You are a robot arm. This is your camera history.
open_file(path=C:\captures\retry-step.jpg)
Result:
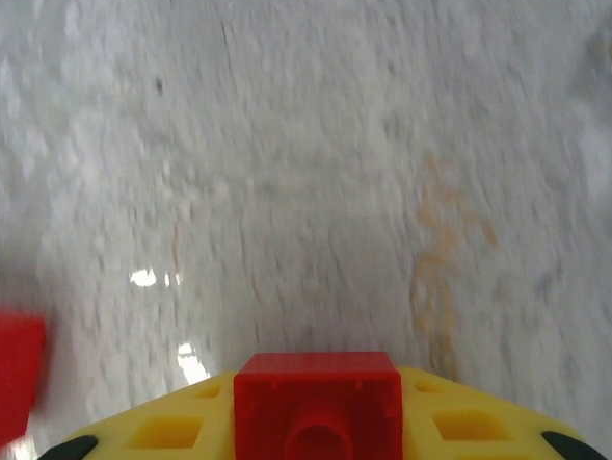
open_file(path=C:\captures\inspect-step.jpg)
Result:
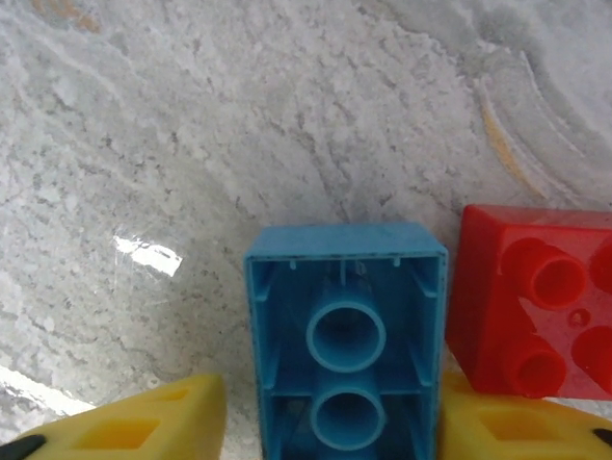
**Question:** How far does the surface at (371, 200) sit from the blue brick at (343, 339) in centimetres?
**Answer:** ~2.9cm.

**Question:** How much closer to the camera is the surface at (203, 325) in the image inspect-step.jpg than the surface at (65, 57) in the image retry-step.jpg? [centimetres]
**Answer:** 2.2cm.

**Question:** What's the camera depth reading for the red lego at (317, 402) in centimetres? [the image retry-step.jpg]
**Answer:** ~7.3cm.

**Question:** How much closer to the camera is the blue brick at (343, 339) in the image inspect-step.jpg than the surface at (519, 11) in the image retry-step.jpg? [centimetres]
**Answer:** 2.3cm.

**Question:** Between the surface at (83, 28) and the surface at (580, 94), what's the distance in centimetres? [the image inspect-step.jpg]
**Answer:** ~9.6cm.

